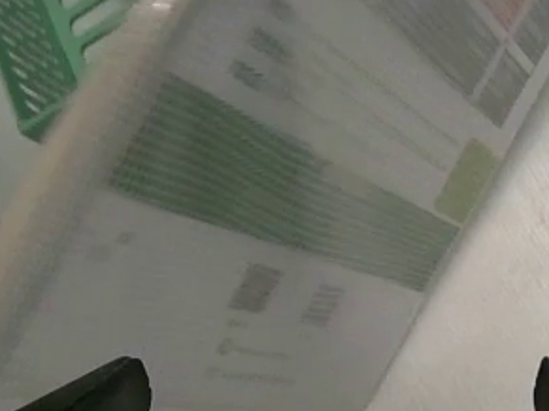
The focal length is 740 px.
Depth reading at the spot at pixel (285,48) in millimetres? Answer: 225 millimetres
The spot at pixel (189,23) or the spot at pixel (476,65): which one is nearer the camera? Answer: the spot at pixel (189,23)
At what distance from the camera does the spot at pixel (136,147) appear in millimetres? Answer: 211 millimetres
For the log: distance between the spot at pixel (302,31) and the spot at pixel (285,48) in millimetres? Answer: 7 millimetres
